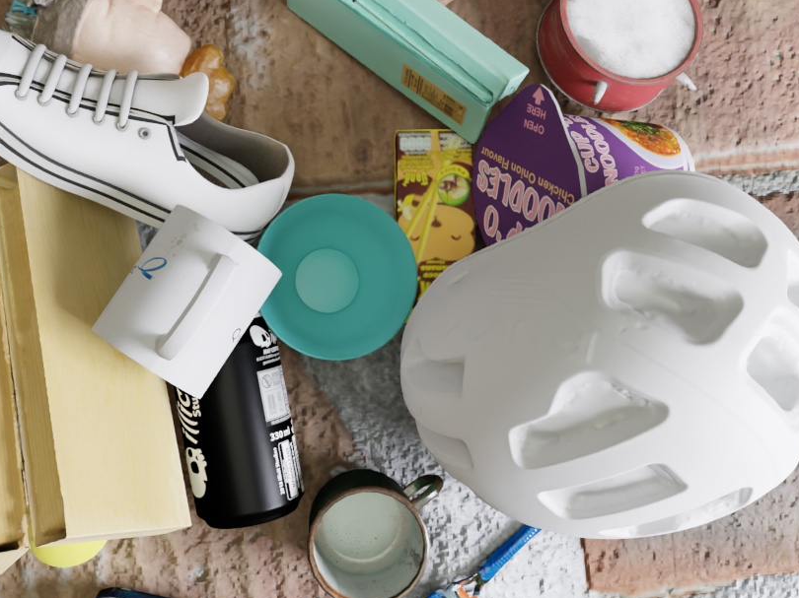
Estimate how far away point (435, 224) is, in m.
0.684
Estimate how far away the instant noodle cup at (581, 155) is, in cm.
65.0
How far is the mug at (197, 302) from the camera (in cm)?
57.1
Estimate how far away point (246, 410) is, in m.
0.622
